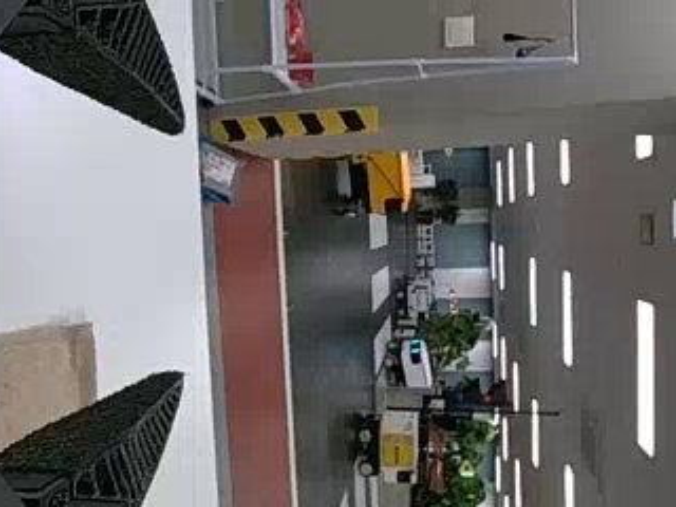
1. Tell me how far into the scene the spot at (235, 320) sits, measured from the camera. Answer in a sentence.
The distance from the camera to the spot at (235, 320) comes out to 2.44 metres.
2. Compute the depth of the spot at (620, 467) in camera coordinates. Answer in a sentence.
In camera coordinates, the spot at (620, 467) has a depth of 4.13 metres.
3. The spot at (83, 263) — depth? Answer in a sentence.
The distance from the camera to the spot at (83, 263) is 0.35 metres.
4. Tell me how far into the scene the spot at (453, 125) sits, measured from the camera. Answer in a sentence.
The distance from the camera to the spot at (453, 125) comes out to 2.06 metres.
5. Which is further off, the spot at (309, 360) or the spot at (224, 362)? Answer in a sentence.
Looking at the spot at (309, 360) and the spot at (224, 362), the one further back is the spot at (309, 360).
